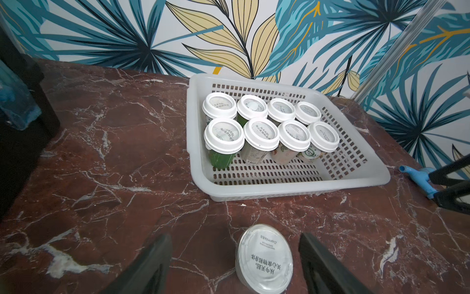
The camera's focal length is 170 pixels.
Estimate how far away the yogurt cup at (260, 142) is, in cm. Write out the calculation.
Physical size ~ 8.9 cm
Edge pixels: (258, 163), (263, 118)
Size in pixels = sqrt((263 - 258)**2 + (163 - 118)**2) = 45 px
Depth = focal length * physical size / size in pixels = 170 * 8.9 / 45 = 33.6 cm
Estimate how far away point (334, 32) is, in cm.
56.7
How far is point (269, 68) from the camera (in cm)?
61.0
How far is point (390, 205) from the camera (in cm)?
39.3
